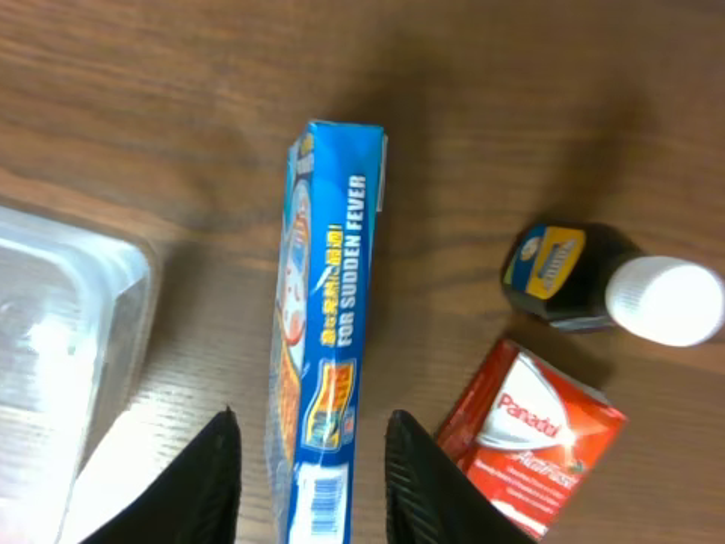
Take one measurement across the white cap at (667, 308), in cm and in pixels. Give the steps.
Actual size ≈ 3.1 cm
Edge pixels: (667, 257), (667, 345)
Size in the image = 345 − 257 = 88 px
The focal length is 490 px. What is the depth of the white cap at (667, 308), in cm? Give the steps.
Depth = focal length × actual size ÷ size in the image = 490 × 3.1 ÷ 88 = 17.3 cm
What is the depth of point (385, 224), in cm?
27.2
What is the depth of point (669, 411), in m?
0.291
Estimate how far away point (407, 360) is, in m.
0.282
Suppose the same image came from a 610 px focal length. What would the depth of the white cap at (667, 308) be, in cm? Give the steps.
Depth = focal length × actual size ÷ size in the image = 610 × 3.1 ÷ 88 = 21.5 cm
